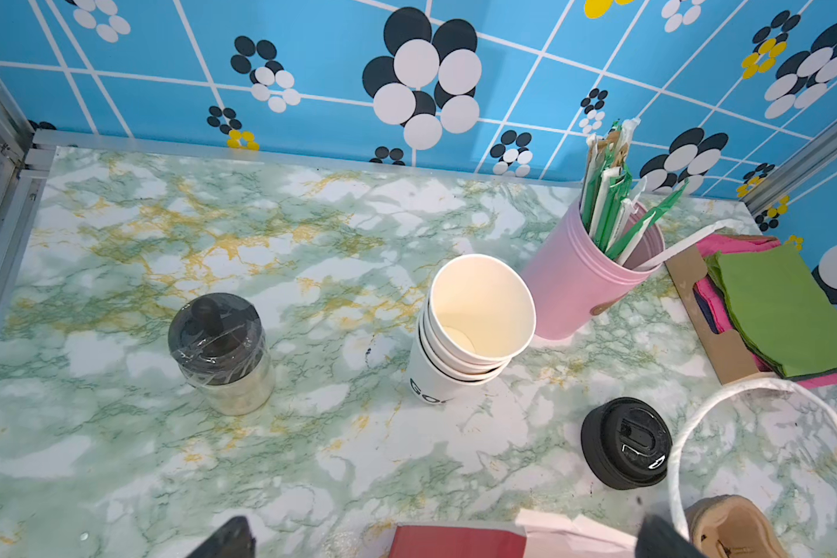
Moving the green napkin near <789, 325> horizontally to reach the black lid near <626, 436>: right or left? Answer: Left.
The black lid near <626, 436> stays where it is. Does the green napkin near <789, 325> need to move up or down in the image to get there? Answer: Down.
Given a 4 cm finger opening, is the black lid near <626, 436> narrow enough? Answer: No.
